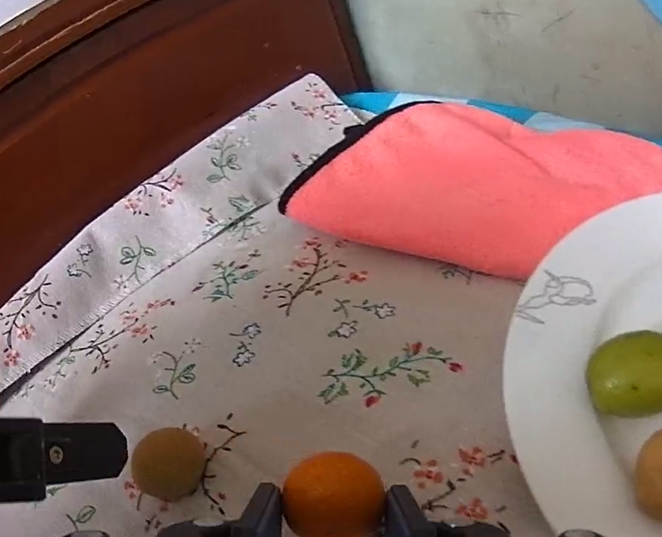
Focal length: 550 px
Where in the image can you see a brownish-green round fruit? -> (167, 464)
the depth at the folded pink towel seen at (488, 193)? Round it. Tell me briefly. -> 25 cm, roughly.
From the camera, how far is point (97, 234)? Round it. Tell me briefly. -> 34 cm from the camera.
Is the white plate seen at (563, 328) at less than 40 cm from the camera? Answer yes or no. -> Yes
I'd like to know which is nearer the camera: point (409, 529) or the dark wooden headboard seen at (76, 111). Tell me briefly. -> Point (409, 529) is the nearer one.
